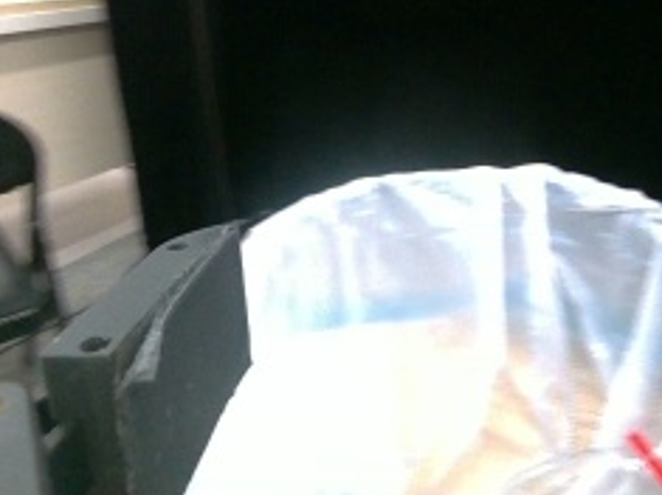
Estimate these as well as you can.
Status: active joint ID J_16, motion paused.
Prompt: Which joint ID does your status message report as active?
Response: J_16

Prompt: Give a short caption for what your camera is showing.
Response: Gripper beside a plastic-lined container

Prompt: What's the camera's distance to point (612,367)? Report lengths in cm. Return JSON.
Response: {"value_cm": 32.2}

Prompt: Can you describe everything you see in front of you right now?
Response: A translucent plastic bag, apparently lining a round container, fills much of the view, with a bright white area and some orange-tan tones inside it. A dark grey gripper part with holes is on the left, and a small red piece shows at the lower right edge. Behind are a large black area, a pale wall and part of what looks like a dark chair.

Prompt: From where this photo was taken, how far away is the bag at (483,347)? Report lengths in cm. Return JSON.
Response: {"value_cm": 34.3}

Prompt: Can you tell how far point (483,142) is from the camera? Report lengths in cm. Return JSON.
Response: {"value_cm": 136.0}

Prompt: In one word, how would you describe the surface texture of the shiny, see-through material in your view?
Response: Wrinkled

